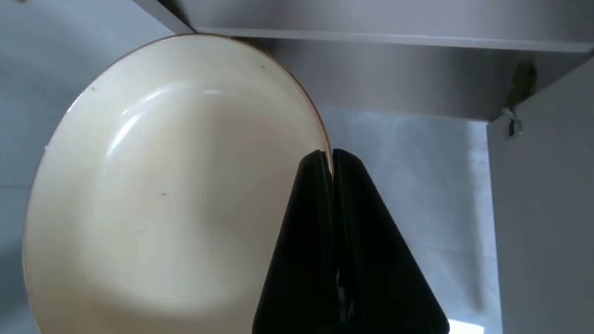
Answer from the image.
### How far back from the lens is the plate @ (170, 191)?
It's 6.3 inches away.

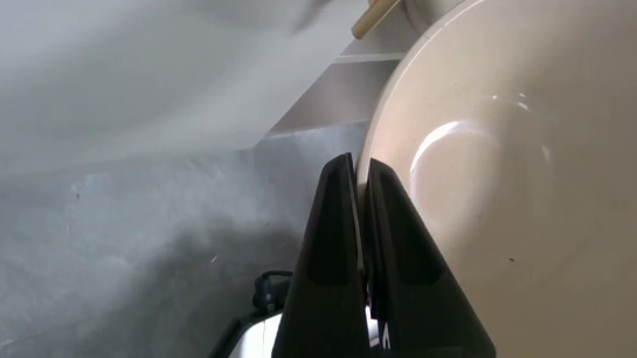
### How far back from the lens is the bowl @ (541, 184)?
It's 6.4 inches away.

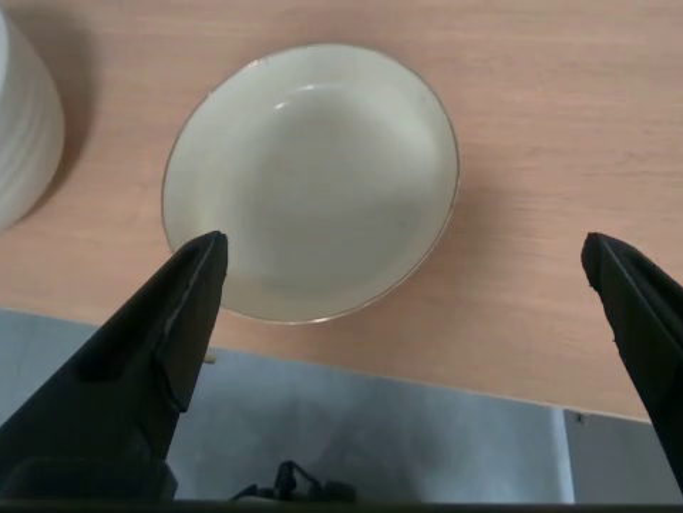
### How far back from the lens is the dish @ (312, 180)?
It's 9.1 inches away.

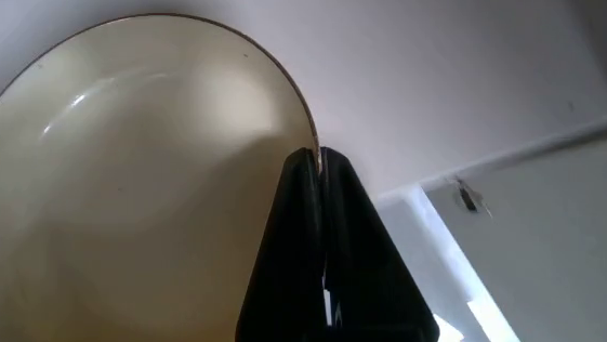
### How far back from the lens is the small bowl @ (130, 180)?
It's 5.7 inches away.

